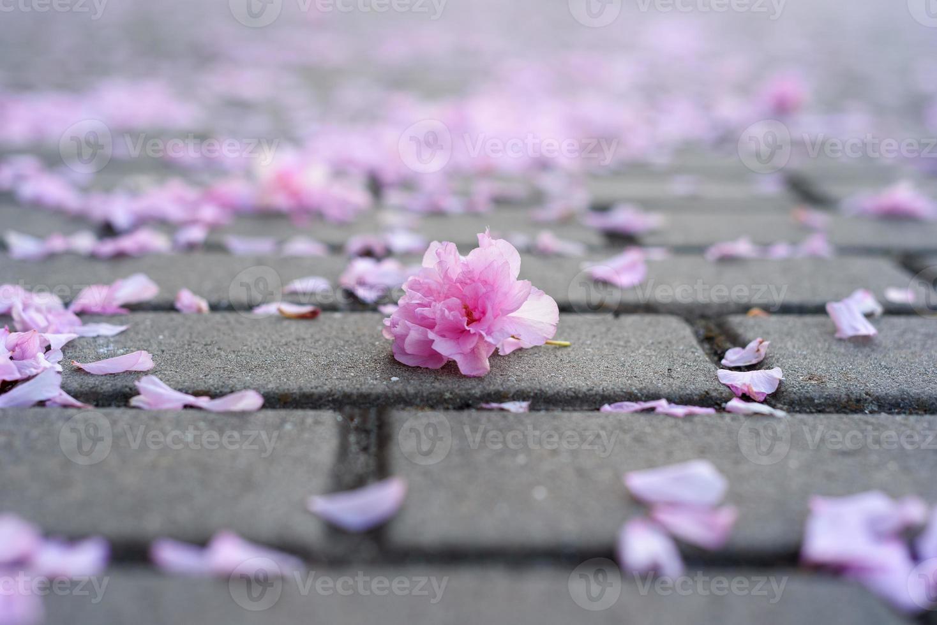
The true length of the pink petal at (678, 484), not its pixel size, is 26 mm.
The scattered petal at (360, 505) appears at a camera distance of 255 mm.
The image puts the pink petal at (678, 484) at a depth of 264 mm.
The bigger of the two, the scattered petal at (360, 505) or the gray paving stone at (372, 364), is the gray paving stone.
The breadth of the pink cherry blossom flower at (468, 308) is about 48 mm.
